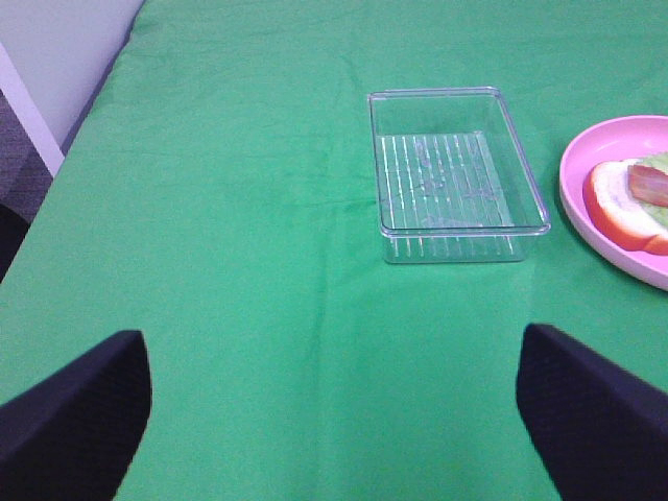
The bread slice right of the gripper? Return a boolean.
True
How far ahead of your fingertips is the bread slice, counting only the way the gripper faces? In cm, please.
31.4 cm.
